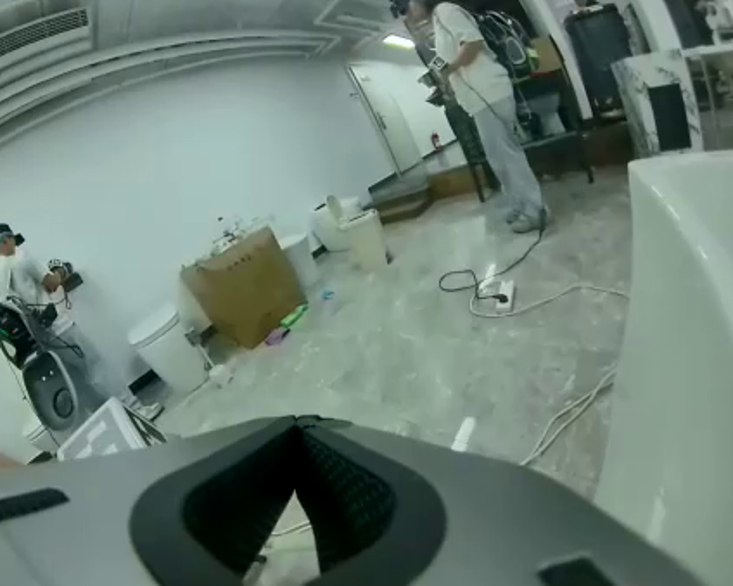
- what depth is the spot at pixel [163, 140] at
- 1.61 m
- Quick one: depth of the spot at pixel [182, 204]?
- 1.79 m
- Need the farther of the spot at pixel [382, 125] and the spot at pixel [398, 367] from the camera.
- the spot at pixel [382, 125]
